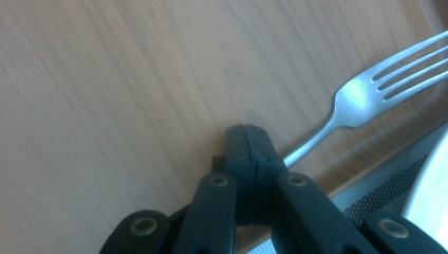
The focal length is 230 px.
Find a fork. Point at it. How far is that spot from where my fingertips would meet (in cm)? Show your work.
Where the fingertips would meet: pixel (241, 140), depth ≈ 11.2 cm
Fork: pixel (365, 98), depth ≈ 12.1 cm
Ahead = object depth − fingertip depth = 12.1 − 11.2 = 0.9 cm
Right of the fingertips ≈ 6.6 cm
Down from the fingertips ≈ -2.1 cm
Straight-line distance = √(ahead² + right² + down²) = √(0.9² + 6.6² + (-2.1)²) = 7.0 cm
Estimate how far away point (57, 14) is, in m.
0.101
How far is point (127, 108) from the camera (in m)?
0.107
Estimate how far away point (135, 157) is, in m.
0.108
